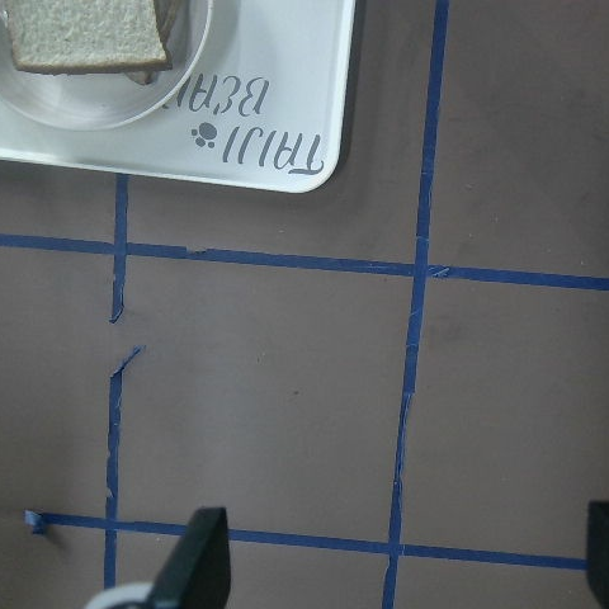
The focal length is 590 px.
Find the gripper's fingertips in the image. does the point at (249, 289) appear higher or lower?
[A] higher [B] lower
A

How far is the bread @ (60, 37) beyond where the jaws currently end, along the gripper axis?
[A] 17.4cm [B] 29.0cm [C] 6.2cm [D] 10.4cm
B

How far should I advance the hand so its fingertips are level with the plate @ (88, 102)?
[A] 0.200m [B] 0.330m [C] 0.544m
B

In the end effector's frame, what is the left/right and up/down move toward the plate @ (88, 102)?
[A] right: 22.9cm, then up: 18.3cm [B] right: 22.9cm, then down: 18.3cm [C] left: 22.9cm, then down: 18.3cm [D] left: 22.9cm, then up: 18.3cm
D

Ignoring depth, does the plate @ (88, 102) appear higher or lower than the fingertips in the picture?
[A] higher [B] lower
A

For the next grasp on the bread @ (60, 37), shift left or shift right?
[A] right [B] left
B

